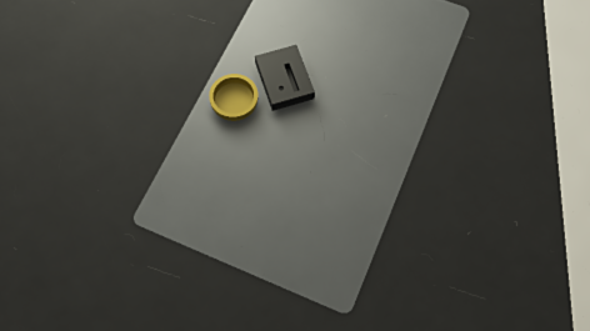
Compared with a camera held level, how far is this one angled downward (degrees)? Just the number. 67
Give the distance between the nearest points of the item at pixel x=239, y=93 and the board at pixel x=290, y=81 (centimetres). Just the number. 1.0
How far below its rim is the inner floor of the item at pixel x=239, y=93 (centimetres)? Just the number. 1.2
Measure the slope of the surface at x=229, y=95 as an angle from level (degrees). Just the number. 0
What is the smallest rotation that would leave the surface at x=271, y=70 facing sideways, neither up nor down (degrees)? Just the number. 90
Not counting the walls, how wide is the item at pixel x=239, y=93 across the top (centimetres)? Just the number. 4.9
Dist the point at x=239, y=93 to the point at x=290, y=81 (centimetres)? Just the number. 6.3
